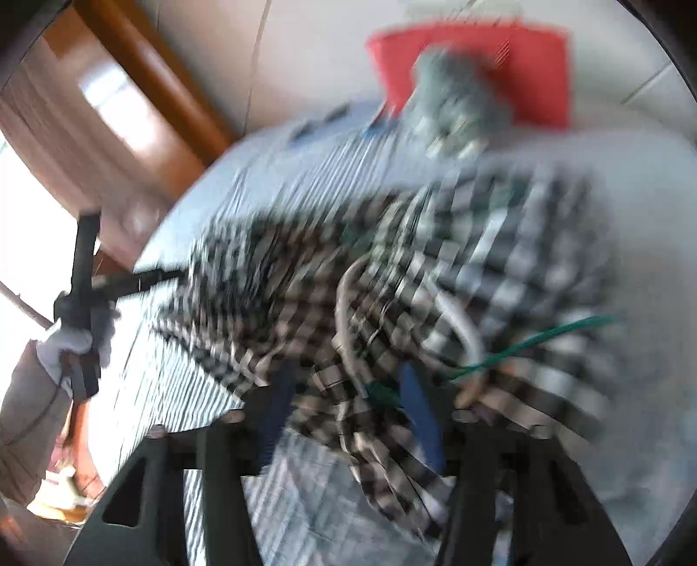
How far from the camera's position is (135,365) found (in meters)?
0.30

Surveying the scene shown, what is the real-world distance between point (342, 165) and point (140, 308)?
1.345 ft

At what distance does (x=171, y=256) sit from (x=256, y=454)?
1.510ft

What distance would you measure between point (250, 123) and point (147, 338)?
29.00 inches

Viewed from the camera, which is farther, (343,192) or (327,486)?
(343,192)

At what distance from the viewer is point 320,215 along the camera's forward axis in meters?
0.29

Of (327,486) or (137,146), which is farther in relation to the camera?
(137,146)

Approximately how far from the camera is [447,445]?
6.1cm

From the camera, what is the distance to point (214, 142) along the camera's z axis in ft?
2.40

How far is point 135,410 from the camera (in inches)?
10.29

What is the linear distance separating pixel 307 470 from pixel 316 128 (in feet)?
1.78

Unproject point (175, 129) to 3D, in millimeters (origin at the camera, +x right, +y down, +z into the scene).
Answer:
(-566, -548, 631)

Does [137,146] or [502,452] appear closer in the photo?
[502,452]

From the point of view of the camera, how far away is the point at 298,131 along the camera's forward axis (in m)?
0.48

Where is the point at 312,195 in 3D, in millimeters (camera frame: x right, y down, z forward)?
(-43, -125, 323)

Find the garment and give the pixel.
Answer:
[479, 244]

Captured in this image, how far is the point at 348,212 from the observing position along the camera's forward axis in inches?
10.66

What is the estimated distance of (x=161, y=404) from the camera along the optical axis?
0.25m
